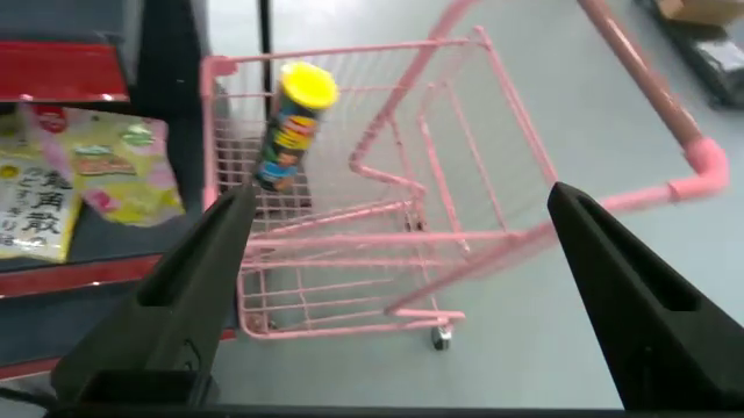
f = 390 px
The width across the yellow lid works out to 7 cm.
